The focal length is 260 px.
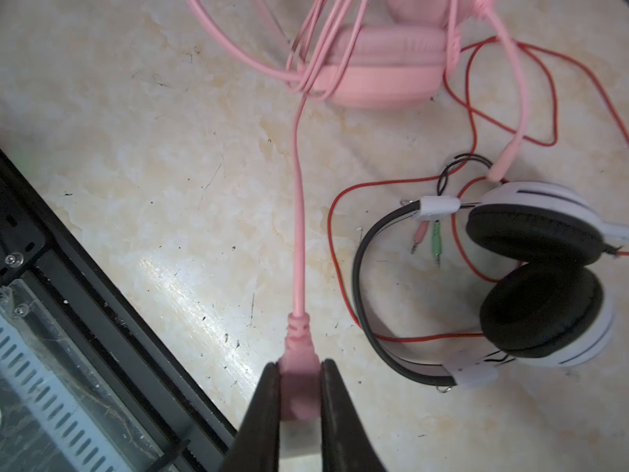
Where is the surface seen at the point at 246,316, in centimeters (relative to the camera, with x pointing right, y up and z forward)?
(-7.6, -8.1, 28.9)

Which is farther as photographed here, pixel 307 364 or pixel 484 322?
pixel 484 322

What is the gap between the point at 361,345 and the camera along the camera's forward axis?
0.297m

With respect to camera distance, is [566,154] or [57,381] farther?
[566,154]

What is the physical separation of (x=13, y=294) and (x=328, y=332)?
336 mm

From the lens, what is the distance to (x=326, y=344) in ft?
0.964

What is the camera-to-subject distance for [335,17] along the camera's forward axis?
172 millimetres

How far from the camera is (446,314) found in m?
0.308

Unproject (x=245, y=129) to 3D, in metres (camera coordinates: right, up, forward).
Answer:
(-0.083, 0.120, 0.307)

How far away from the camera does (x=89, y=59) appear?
298mm

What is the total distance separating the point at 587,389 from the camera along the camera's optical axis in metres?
0.314

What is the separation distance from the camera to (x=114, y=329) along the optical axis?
275 millimetres

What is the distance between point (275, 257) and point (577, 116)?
41.0 centimetres

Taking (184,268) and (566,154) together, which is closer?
(184,268)

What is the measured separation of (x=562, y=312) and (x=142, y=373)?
1.266 feet

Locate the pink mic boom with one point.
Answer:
[506,162]

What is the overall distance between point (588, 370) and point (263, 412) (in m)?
0.411

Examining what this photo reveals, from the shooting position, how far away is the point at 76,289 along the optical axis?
0.901 ft
